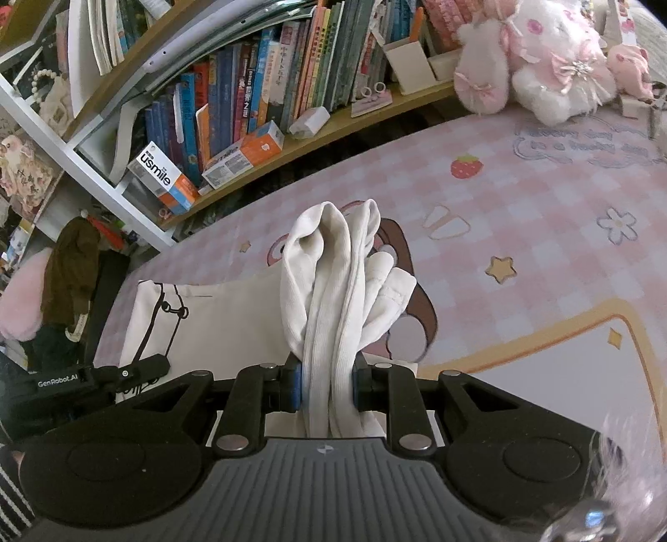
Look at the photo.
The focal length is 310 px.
In this image, the depth of pixel column 119, row 67 is roughly 0.30 m.
From the camera, pixel column 83, row 139 is more distant than pixel column 540, row 167 by 0.18 m.
The straight-line distance between pixel column 83, row 139 and pixel column 180, row 49 is 0.32 m.
